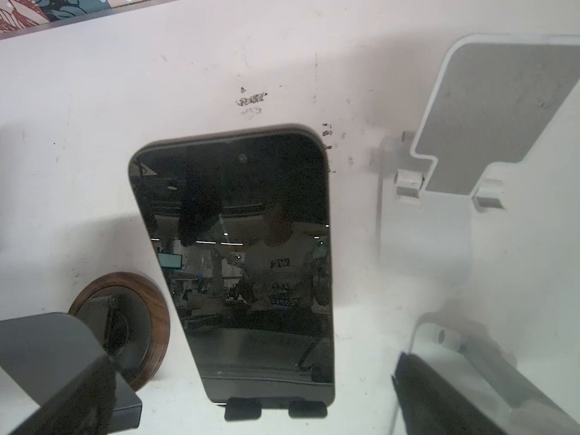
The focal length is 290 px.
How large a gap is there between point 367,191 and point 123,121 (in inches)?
9.94

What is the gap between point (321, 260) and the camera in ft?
0.38

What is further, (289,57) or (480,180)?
(289,57)

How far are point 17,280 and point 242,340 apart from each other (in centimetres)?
25.7

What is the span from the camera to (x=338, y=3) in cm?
30.5

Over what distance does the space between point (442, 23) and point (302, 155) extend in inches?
11.68

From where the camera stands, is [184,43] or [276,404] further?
[184,43]

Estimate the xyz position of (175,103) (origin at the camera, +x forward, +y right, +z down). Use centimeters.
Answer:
(28.3, -12.0, -11.2)

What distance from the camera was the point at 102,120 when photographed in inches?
11.07

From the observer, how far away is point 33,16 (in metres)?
0.33

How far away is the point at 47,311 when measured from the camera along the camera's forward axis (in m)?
0.24

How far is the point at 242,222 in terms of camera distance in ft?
0.35

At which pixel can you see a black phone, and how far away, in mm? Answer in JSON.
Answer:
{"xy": [236, 264], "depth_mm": 115}

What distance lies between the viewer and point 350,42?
0.29m

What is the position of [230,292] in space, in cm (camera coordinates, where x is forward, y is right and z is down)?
(12.3, -2.6, 3.0)

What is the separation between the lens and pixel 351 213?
0.836 ft

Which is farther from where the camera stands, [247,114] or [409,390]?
[247,114]

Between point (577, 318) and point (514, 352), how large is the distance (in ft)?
0.17
